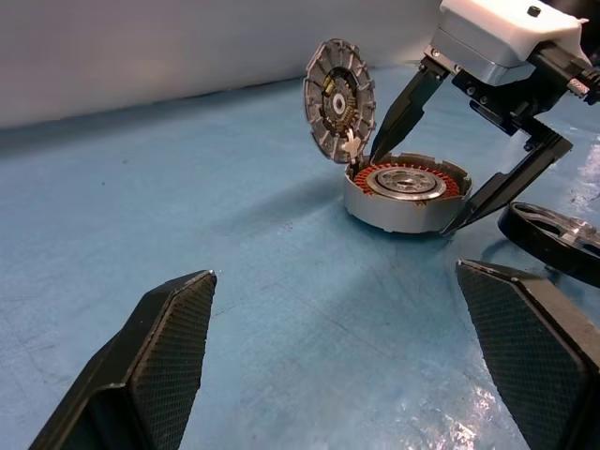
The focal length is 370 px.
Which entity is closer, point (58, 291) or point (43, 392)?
point (43, 392)

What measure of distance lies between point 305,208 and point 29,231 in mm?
199

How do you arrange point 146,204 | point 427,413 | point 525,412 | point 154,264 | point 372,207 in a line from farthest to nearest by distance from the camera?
1. point 146,204
2. point 372,207
3. point 154,264
4. point 427,413
5. point 525,412

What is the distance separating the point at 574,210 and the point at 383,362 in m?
0.24

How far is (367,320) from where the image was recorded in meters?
0.20

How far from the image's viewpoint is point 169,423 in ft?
0.24

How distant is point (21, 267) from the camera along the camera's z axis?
0.22 meters

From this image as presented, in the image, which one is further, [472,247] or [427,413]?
[472,247]

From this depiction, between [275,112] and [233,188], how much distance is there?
0.787ft

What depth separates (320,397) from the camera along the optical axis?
0.16 m

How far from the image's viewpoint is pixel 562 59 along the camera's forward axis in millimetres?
162

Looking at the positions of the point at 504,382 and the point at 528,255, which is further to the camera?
the point at 528,255

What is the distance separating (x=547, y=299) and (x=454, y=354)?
119mm

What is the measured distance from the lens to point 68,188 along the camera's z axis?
314 mm

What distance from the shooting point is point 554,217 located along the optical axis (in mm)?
245

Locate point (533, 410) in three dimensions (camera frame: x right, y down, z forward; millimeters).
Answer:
(45, 35, 72)

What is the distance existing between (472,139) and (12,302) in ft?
1.54

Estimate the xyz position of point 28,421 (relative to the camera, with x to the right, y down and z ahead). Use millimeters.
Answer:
(-108, 76, 145)

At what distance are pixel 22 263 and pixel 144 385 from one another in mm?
218

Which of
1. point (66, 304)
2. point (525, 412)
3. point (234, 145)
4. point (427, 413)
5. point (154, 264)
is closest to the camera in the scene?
point (525, 412)

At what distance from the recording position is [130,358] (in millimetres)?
65

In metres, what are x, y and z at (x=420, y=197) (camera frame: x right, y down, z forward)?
(0.082, -0.022, 0.257)

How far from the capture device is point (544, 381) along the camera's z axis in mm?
68
